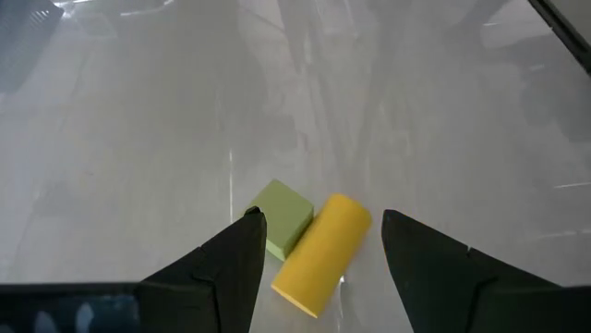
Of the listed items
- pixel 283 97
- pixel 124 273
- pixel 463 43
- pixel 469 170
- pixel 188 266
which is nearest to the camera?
pixel 188 266

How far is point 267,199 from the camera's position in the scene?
0.17 m

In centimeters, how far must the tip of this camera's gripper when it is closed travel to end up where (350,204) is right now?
6.0

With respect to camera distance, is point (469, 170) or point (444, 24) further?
point (444, 24)

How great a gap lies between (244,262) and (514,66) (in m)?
0.29

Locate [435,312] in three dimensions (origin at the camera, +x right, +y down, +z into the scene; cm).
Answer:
(3.4, 3.5, 7.3)

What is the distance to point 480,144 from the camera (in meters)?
0.22

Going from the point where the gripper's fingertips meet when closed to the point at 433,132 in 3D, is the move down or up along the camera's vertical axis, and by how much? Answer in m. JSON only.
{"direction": "up", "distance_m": 0.046}

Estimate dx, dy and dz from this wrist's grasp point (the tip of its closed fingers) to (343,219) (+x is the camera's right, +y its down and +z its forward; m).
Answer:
(0.014, 0.008, 0.054)

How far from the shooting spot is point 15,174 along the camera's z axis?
0.21m

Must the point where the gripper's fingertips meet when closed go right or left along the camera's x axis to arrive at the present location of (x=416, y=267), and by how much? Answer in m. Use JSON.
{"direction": "right", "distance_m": 0.022}

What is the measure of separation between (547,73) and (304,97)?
0.678ft

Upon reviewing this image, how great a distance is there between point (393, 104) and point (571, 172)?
12.9cm

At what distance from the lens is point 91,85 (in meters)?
0.25

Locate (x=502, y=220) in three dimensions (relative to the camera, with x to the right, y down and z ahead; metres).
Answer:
(0.130, 0.033, 0.188)

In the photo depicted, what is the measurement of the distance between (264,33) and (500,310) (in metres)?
0.28

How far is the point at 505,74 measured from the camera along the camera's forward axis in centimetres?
25.0

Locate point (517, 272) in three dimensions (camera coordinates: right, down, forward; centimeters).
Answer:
(4.6, 2.2, 6.2)

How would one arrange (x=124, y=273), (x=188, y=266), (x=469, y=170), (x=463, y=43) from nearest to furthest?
(x=188, y=266) → (x=124, y=273) → (x=469, y=170) → (x=463, y=43)

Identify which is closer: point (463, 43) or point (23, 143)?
point (23, 143)

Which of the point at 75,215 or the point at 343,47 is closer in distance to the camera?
the point at 75,215

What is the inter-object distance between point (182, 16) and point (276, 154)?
7.55 inches

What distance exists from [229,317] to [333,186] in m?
0.14

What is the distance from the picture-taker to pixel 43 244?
18.6cm

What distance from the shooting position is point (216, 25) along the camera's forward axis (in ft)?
0.94

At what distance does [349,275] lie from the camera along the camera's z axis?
0.572 feet

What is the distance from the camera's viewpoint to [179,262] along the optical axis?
6.7 centimetres
